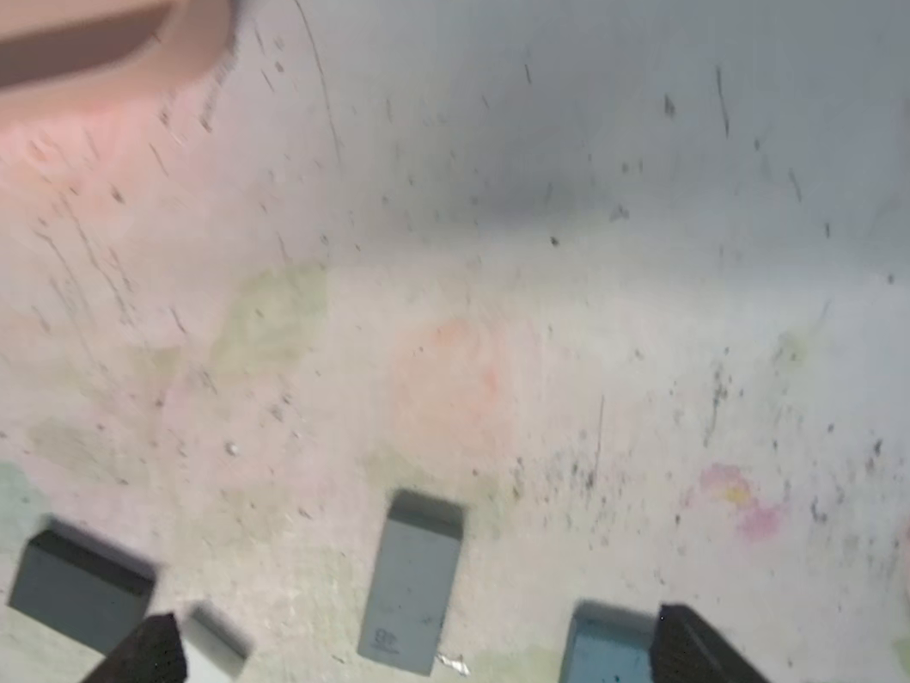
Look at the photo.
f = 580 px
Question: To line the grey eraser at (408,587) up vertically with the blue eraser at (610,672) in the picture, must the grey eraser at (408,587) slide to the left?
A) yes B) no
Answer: B

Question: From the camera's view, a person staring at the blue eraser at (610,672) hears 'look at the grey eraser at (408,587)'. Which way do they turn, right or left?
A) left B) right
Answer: A

